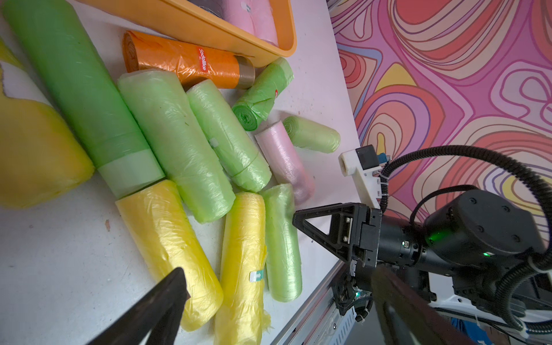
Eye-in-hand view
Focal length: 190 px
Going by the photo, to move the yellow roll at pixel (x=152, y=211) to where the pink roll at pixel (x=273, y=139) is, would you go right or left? right
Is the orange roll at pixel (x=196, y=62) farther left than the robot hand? Yep
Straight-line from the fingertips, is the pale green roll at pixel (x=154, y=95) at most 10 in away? Yep
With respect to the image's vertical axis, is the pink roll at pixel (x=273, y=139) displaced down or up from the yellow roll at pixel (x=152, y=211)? up
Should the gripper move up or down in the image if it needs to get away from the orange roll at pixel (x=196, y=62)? down
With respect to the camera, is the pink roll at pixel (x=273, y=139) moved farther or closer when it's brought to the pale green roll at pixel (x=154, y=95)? closer
